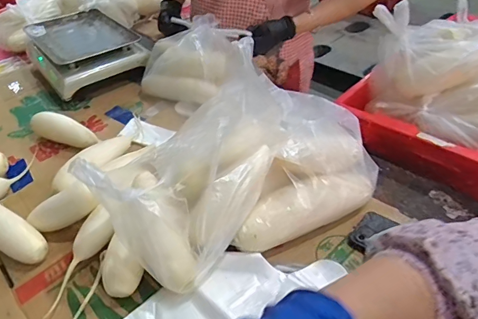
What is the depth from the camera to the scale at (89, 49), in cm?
112.1
